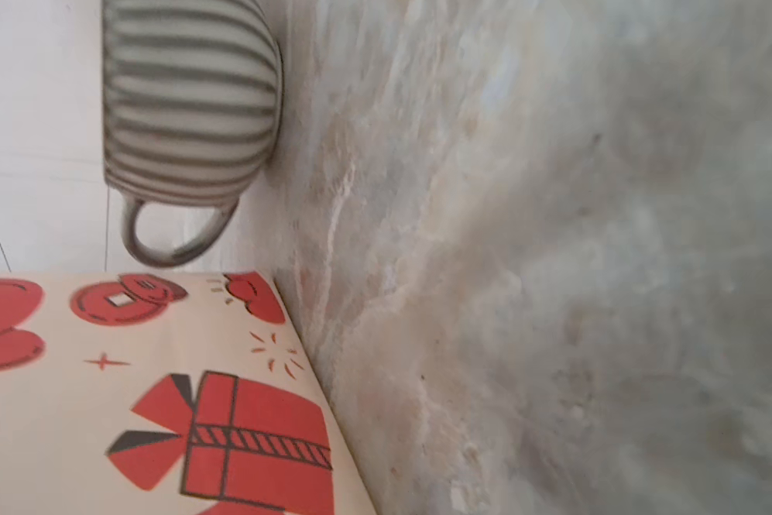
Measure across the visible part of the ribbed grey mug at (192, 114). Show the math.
True size ≈ 7.2 cm
Opposite edges: (104, 115), (280, 114)
Apparent size = sqrt((280 - 104)^2 + (115 - 114)^2) = 176 px
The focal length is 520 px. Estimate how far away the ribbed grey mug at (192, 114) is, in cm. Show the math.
Distance from the camera = focal length * true size / apparent size = 520 * 7.2 / 176 = 21.3 cm
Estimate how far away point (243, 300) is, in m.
0.24
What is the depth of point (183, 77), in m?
0.21
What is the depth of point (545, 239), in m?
0.10
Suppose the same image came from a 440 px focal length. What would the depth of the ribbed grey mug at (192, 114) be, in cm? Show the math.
Distance from the camera = focal length * true size / apparent size = 440 * 7.2 / 176 = 18.0 cm
